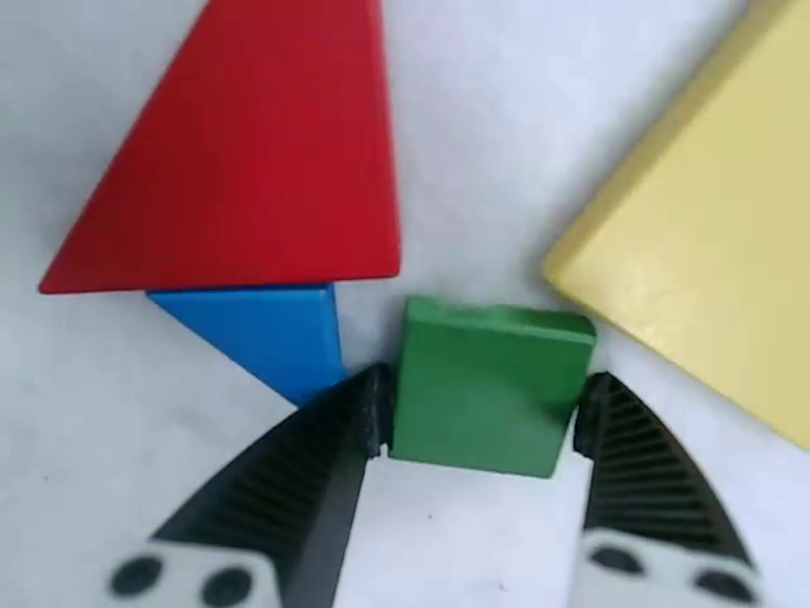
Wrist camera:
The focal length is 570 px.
Question: What does the green square at (486, 374) measure across?
1. 39 millimeters
2. 72 millimeters
Answer: 1

